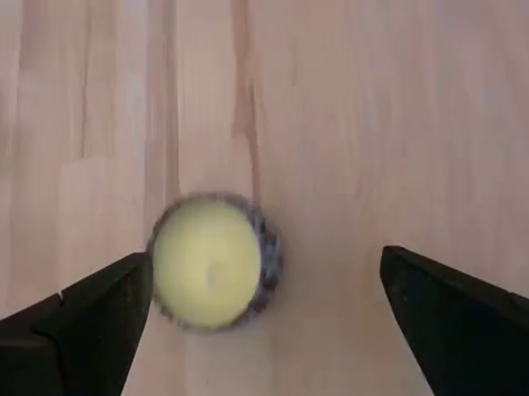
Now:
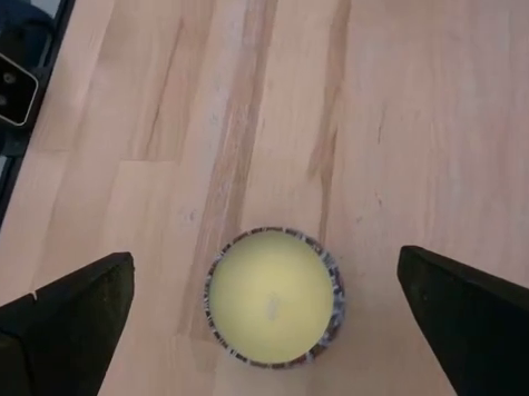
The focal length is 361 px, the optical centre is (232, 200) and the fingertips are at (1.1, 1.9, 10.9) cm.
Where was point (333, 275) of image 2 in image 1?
[260, 231]
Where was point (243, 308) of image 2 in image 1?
[185, 280]
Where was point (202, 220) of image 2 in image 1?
[144, 203]
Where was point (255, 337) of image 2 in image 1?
[198, 304]
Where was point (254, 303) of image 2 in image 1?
[195, 273]
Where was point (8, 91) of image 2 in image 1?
out of view
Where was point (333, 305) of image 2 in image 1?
[262, 261]
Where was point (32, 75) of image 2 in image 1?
out of view
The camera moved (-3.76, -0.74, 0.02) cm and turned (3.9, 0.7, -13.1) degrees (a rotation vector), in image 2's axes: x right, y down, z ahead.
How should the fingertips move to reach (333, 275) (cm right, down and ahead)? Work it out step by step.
Match in image 1: (260, 231)
Lens distortion: small
Corrected for the turn = (260, 231) rotated by (-3.9, -0.7, 13.1) degrees = (245, 261)
Parallax in x = 245 − 333 = -88 px
Pixels from centre = 245 − 232 = 13 px
Depth = (focal length × move right − pixels from centre × move ahead) ÷ parallax = (361 × (-3.76) − 13 × 0.02) ÷ (-88) = (-1357.36 − 0.26) ÷ (-88) = -1357.62 ÷ (-88) = 15.4 cm
Right of the camera = (x − centre x) × depth ÷ focal length = (333 − 232) × 15.4 ÷ 361 = 4.3 cm
Down from the camera = (y − centre y) × depth ÷ focal length = (275 − 200) × 15.4 ÷ 361 = 3.2 cm
Offset = (right, down, depth) − fingertips = (4.3, 3.2, 15.4) − (1.1, 1.9, 10.9) = (3.2, 1.3, 4.5) cm
Between the fingers? no
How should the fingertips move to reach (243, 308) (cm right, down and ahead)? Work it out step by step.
Match in image 1: (185, 280)
Lens distortion: small
Corrected for the turn = (185, 280) rotated by (-3.9, -0.7, 13.1) degrees = (160, 293)
Parallax in x = 160 − 243 = -83 px
Pixels from centre = 160 − 232 = -72 px
Depth = (focal length × move right − pixels from centre × move ahead) ÷ parallax = (361 × (-3.76) − (-72) × 0.02) ÷ (-83) = (-1357.36 − (-1.44)) ÷ (-83) = -1355.92 ÷ (-83) = 16.3 cm
Right of the camera = (x − centre x) × depth ÷ focal length = (243 − 232) × 16.3 ÷ 361 = 0.5 cm
Down from the camera = (y − centre y) × depth ÷ focal length = (308 − 200) × 16.3 ÷ 361 = 4.9 cm
Offset = (right, down, depth) − fingertips = (0.5, 4.9, 16.3) − (1.1, 1.9, 10.9) = (-0.6, 3.0, 5.4) cm
Between the fingers? no
